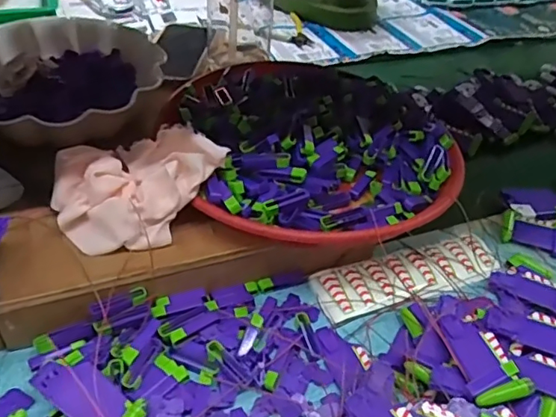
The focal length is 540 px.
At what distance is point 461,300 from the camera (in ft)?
1.614

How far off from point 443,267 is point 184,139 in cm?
28.8

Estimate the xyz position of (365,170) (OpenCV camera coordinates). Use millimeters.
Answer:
(91, -39, 558)

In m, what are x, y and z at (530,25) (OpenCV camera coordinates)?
(0.527, -0.383, 1.116)

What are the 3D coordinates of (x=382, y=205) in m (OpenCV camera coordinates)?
(0.101, -0.002, 0.516)

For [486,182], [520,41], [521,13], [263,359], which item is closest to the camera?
[263,359]

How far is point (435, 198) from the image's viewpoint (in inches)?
21.07

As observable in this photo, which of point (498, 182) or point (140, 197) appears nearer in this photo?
point (140, 197)

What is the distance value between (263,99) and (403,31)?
563mm

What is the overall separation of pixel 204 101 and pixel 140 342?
259 millimetres

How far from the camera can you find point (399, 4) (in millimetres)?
1140

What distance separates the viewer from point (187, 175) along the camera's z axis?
0.469 metres

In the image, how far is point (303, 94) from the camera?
605mm

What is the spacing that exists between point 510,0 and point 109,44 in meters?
0.916

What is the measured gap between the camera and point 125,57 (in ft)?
2.159

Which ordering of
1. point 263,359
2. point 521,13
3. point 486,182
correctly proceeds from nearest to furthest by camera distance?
1. point 263,359
2. point 486,182
3. point 521,13

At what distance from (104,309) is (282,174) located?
19.8 cm

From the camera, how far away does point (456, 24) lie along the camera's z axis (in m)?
1.058

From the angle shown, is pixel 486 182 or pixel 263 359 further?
pixel 486 182

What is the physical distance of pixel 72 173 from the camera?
47.3 cm

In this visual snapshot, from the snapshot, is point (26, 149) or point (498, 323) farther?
point (26, 149)

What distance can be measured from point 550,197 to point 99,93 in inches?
21.38

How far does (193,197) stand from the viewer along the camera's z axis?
47.2cm
